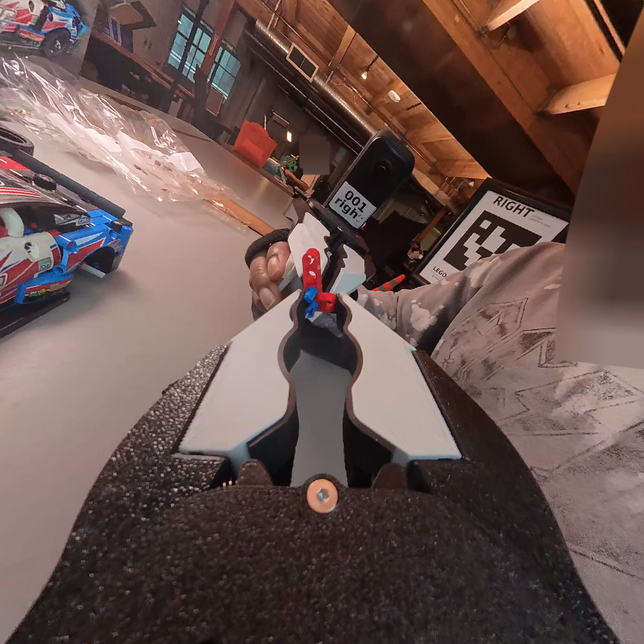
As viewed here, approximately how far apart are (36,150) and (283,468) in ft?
1.684

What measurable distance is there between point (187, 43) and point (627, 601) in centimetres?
624.7

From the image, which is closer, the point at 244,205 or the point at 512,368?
the point at 512,368

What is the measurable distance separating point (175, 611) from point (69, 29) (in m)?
0.767

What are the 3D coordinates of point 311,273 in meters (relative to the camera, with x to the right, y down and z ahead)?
(-0.005, -0.024, 0.133)

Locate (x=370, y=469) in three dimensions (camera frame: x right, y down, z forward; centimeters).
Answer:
(1.4, 4.1, 7.5)

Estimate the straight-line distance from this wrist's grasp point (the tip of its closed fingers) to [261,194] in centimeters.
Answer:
105.4

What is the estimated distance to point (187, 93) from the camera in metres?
3.692

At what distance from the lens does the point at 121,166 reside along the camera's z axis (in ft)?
1.346

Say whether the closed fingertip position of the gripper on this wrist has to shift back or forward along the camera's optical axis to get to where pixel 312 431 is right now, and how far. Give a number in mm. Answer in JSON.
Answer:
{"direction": "forward", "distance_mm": 110}

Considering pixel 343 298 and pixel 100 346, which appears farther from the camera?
pixel 100 346

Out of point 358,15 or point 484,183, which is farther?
point 358,15

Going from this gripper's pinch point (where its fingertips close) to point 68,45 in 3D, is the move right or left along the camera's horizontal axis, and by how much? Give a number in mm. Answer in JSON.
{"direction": "left", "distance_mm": 427}

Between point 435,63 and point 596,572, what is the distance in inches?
183.23

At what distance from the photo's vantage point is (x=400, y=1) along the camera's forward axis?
2934 mm

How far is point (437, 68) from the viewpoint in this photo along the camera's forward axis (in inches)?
129.12

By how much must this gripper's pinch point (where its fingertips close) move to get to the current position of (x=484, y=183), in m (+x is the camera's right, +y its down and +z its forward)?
(0.416, -0.339, 0.538)

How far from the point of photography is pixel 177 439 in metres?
0.066

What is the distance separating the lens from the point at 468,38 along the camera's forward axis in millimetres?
2953

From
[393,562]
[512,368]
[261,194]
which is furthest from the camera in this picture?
[261,194]

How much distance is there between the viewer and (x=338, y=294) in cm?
13.2

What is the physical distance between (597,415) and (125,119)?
751mm

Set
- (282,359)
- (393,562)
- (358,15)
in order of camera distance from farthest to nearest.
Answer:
1. (358,15)
2. (282,359)
3. (393,562)

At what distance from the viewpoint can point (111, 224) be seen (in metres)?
0.250

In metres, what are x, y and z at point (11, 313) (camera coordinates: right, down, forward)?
(-0.200, -0.006, 0.174)

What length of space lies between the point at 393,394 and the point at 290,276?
0.414 feet

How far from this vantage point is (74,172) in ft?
1.229
